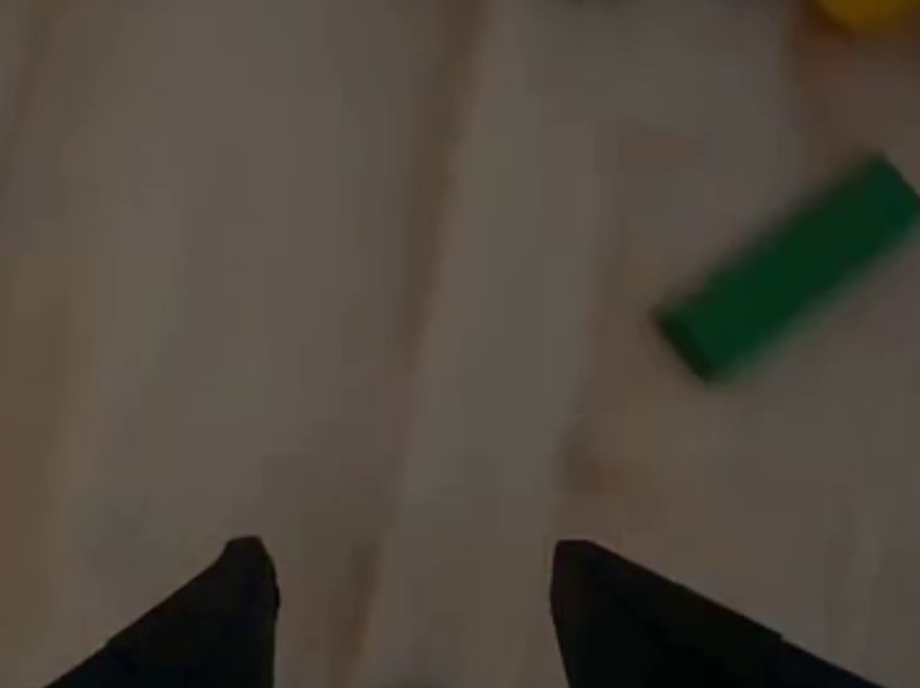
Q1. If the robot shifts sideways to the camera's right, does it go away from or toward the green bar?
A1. toward

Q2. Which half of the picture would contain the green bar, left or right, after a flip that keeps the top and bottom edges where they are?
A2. left

